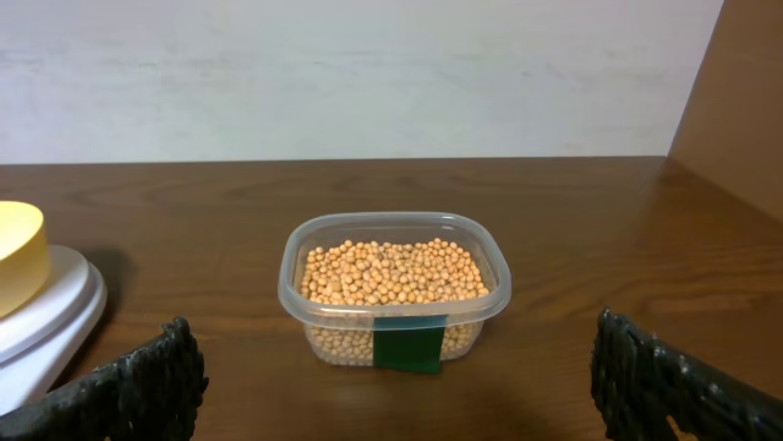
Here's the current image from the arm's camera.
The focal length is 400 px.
### Work out how far the gripper fingertips are from the yellow scoop.
(1) 0.152 meters (2) 1.490 meters (3) 0.326 meters (4) 0.696 meters
3

### Align with the white scale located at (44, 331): left or right?
(1) right (2) left
2

### How far in the gripper's pointing direction does the white scale lie beyond the fingertips?
(1) 0.139 meters (2) 0.047 meters (3) 0.081 meters (4) 0.027 meters
1

